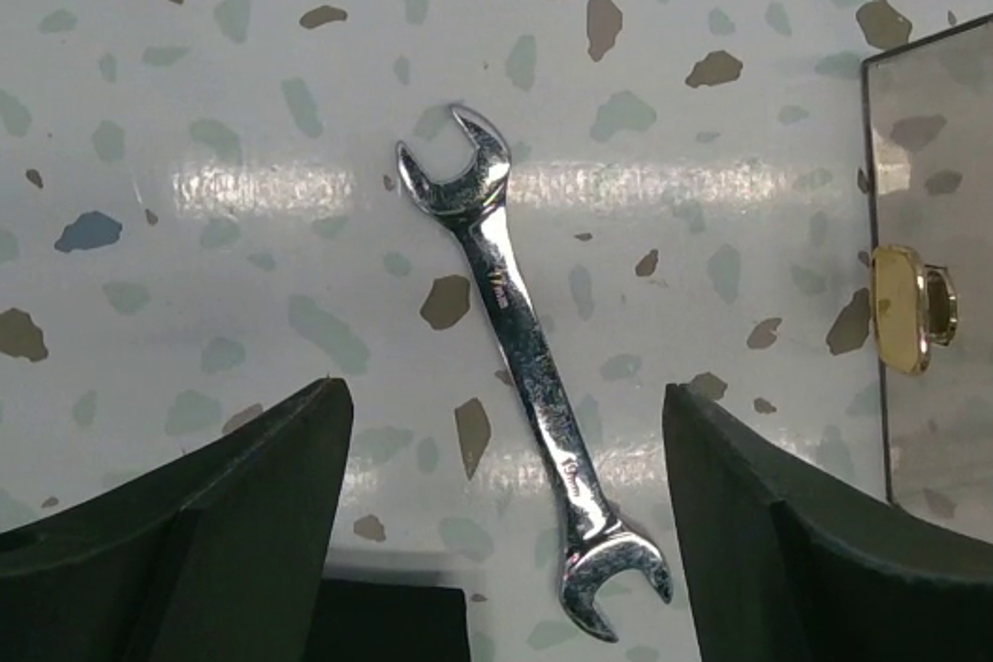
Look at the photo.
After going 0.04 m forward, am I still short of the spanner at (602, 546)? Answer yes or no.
No
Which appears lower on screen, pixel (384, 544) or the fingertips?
Pixel (384, 544)
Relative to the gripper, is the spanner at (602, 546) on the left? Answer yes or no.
No
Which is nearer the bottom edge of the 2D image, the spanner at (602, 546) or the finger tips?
The spanner at (602, 546)
